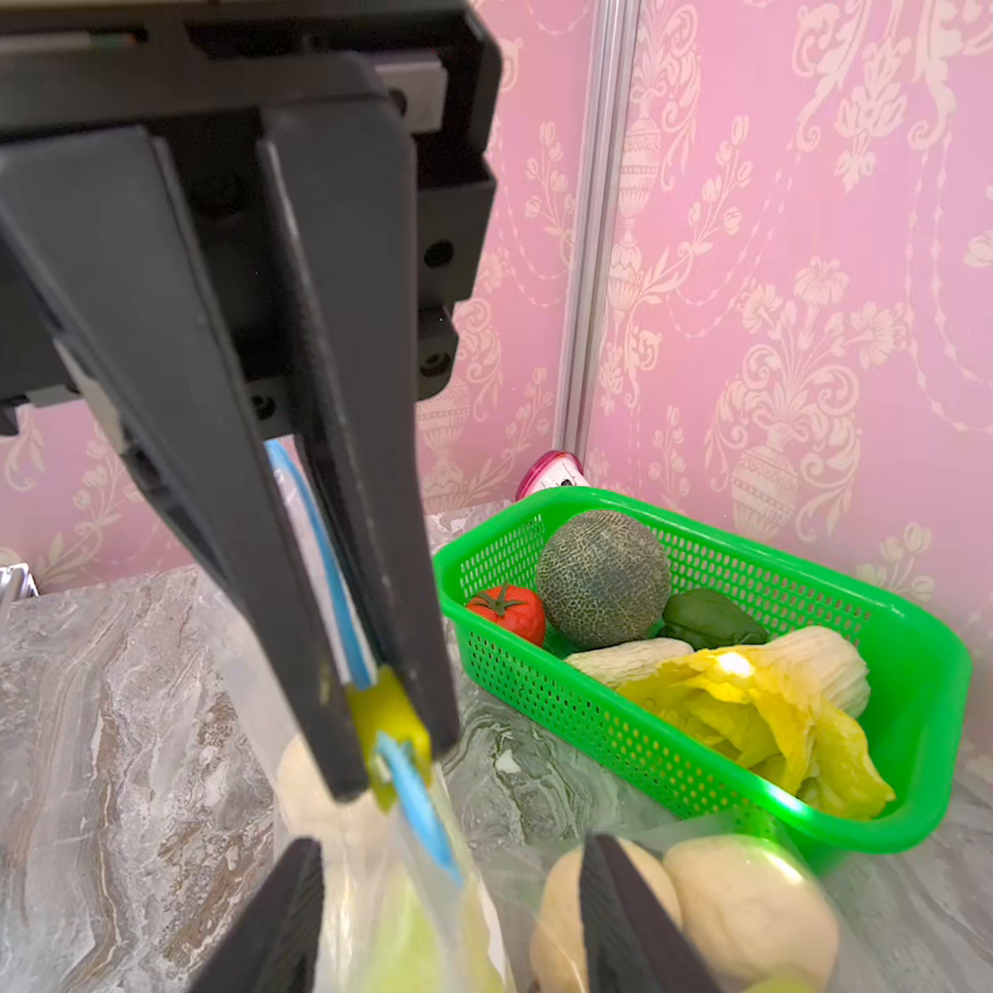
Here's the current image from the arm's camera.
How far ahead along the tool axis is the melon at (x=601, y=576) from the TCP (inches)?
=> 15 inches
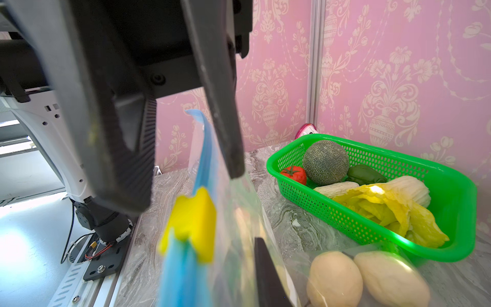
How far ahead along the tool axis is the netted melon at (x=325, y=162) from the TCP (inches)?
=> 13 inches
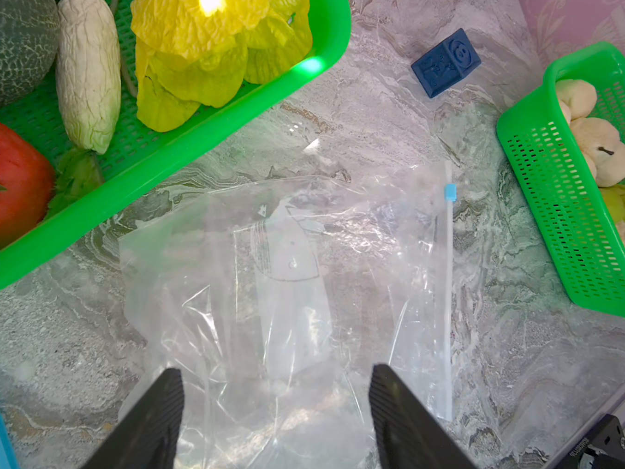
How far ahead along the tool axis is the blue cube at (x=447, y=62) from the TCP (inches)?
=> 15 inches
